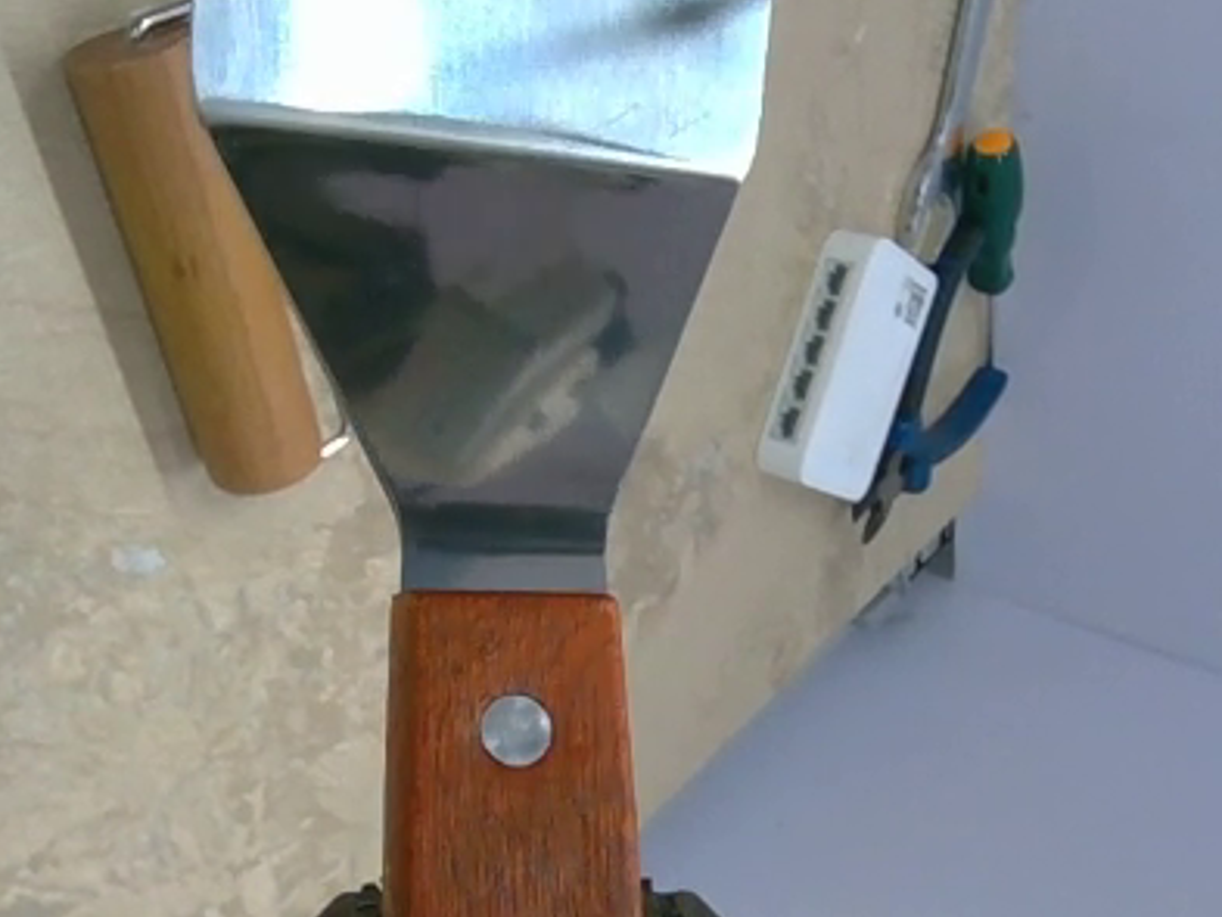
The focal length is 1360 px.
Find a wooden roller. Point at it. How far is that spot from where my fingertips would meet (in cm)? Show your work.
Where the fingertips would meet: at (524, 845), depth ≈ 14.8 cm
Wooden roller: at (200, 259), depth ≈ 29.1 cm
Ahead = object depth − fingertip depth = 29.1 − 14.8 = 14.3 cm
Right of the fingertips ≈ -7.2 cm
Down from the fingertips ≈ -10.1 cm
Total distance = √(ahead² + right² + down²) = √(14.3² + (-7.2)² + (-10.1)²) = 18.9 cm
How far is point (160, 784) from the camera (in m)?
0.369
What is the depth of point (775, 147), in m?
0.497
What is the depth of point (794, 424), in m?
0.552
